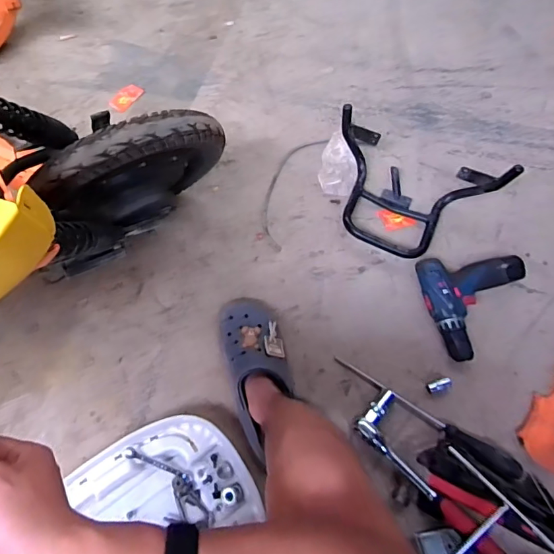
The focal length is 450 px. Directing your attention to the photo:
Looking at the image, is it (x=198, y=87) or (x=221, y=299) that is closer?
(x=221, y=299)

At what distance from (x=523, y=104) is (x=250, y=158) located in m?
0.673

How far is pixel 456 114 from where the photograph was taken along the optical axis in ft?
3.597

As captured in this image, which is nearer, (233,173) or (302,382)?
(302,382)

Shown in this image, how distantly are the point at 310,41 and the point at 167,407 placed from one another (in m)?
0.976

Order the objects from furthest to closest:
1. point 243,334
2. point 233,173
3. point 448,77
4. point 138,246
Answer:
point 448,77 > point 233,173 > point 138,246 > point 243,334

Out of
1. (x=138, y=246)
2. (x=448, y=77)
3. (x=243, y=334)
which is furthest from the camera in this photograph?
(x=448, y=77)

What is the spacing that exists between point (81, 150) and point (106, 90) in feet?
1.965

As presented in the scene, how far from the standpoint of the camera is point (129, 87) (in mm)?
1061

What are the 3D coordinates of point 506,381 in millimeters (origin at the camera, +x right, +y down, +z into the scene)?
(377, 162, 881)

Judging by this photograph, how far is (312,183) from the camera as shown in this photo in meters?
0.994

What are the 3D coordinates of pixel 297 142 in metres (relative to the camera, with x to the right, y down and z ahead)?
(0.044, -0.316, 1.019)

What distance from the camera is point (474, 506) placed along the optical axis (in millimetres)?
792

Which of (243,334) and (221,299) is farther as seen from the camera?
(221,299)

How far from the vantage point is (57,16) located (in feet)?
3.740

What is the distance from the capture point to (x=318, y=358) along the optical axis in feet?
2.872

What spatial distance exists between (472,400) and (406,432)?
0.126 meters

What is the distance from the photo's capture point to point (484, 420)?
2.815 feet

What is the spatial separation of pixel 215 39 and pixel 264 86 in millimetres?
247

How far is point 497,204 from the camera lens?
3.271 ft

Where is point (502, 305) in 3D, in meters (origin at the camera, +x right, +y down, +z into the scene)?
(0.404, 0.039, 0.928)

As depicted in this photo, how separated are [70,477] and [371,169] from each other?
0.853 metres

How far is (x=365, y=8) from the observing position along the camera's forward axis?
1.210 metres
